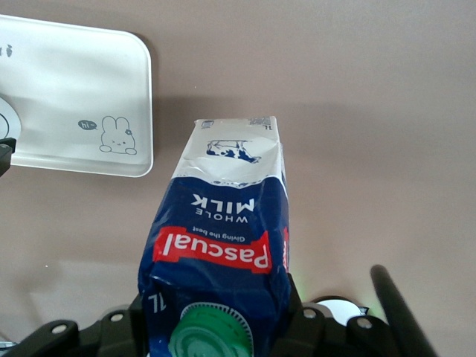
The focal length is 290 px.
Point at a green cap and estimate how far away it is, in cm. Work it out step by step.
Location: (207, 332)
Opposite edges: (173, 331), (245, 331)
Apparent size = 245 − 173 = 72 px
True size ≈ 2.7 cm
Depth = focal length × true size ÷ apparent size = 290 × 2.7 ÷ 72 = 10.9 cm
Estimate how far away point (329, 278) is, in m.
0.63
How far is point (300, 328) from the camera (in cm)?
10.2
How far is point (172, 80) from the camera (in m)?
0.41
